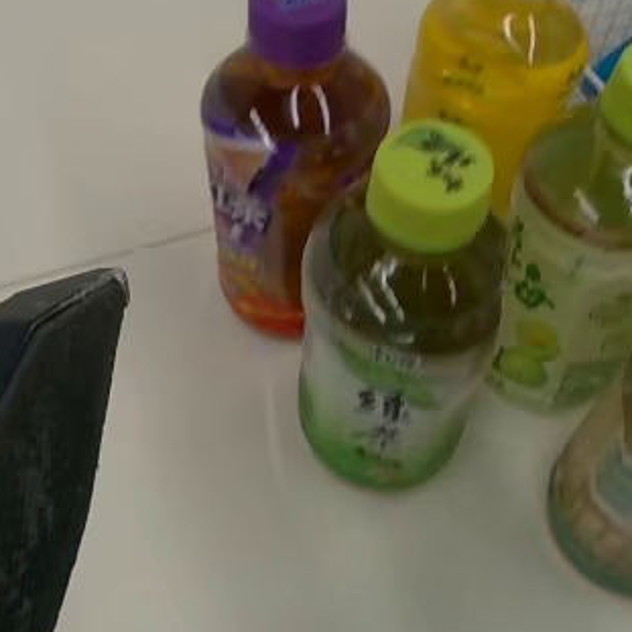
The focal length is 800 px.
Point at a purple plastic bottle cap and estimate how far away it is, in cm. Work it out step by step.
Position in the image: (295, 1)
Opposite edges: (248, 17), (344, 17)
Apparent size = 344 − 248 = 96 px
True size ≈ 2.8 cm
Distance = focal length × true size / apparent size = 800 × 2.8 / 96 = 23.3 cm
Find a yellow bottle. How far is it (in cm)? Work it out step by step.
Position in the image: (498, 64)
Opposite edges: (427, 7), (574, 90)
Apparent size = √((574 − 427)² + (90 − 7)²) = 169 px
True size ≈ 6.0 cm
Distance = focal length × true size / apparent size = 800 × 6.0 / 169 = 28.4 cm
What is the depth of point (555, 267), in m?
0.254
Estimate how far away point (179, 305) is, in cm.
34.5
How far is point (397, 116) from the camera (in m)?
0.411
